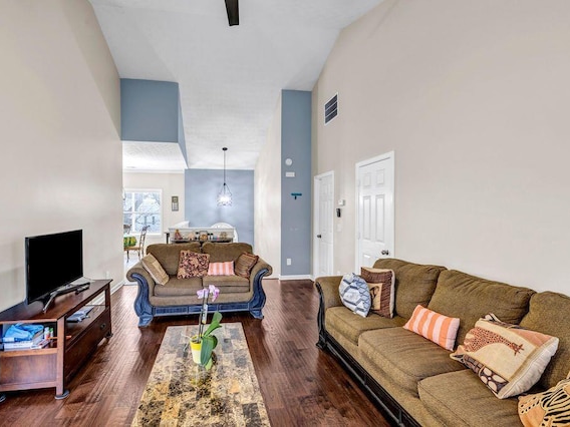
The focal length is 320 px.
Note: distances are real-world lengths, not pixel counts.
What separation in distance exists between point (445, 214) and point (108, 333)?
143 inches

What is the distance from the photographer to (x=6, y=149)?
2.40 meters

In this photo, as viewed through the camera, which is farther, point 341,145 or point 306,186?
point 306,186

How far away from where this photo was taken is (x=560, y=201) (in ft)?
6.46

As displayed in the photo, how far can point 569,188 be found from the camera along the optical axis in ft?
6.31

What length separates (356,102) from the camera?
14.8 feet

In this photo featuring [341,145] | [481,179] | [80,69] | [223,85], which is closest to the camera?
[481,179]

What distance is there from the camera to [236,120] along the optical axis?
7.08 meters

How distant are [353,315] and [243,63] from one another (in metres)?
4.53

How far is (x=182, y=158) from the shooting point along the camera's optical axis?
7.24m

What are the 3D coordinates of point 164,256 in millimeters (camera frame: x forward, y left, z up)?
(4318, 1683, -591)

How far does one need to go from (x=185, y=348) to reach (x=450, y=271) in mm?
2185

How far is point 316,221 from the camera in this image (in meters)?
6.09

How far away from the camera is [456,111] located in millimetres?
2759

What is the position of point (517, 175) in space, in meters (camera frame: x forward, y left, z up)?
(2.24, -1.59, 0.26)

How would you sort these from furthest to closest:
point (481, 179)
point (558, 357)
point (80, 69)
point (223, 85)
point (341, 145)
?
point (223, 85), point (341, 145), point (80, 69), point (481, 179), point (558, 357)

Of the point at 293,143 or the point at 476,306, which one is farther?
the point at 293,143

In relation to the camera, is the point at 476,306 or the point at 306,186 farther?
the point at 306,186

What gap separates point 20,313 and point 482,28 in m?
4.15

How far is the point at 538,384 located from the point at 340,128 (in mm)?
3991

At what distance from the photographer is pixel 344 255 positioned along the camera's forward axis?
4898 mm

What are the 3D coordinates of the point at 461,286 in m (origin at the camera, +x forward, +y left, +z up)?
(2.42, -1.31, -0.54)

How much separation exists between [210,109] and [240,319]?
447 centimetres
